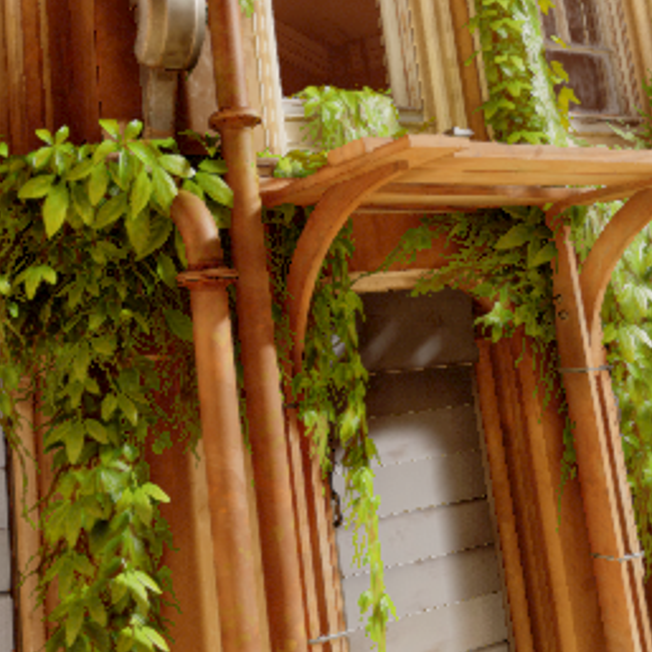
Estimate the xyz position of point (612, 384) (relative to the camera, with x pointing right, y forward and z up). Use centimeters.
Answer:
(170, 557, -31)

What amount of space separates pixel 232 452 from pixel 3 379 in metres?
1.04

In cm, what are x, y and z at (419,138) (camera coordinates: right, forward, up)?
(34, 317, 73)

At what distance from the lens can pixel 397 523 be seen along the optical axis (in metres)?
5.07

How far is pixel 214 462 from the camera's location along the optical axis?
133 inches

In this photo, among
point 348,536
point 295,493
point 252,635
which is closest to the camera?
point 252,635

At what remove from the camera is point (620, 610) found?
5.39m

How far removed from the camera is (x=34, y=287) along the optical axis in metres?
3.41

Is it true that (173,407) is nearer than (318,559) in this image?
Yes

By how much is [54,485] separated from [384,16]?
397cm

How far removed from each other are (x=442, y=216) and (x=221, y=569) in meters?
2.63

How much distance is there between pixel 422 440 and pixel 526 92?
7.63 ft

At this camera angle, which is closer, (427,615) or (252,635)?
(252,635)

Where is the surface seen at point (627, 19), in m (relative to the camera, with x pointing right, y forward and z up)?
(2.37, 6.88, 2.52)

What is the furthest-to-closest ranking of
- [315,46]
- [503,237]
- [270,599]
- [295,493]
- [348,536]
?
[315,46] > [503,237] > [348,536] > [295,493] > [270,599]

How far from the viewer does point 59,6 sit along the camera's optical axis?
3.84 metres

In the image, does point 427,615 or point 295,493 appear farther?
point 427,615

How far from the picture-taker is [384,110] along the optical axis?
5.21 m

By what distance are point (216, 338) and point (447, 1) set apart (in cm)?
338

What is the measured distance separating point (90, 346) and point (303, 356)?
1.12 m

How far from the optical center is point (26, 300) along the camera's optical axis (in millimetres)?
3506

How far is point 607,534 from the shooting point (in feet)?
17.7

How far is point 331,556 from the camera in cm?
424
